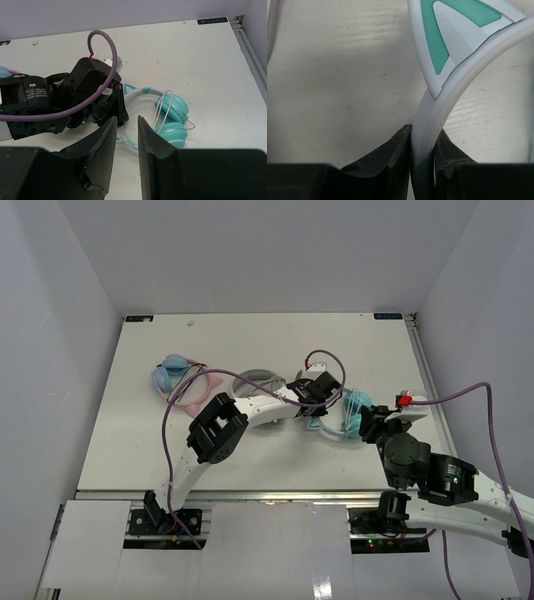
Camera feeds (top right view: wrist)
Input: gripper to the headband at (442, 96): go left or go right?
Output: Right
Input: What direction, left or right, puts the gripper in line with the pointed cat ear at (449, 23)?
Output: Right
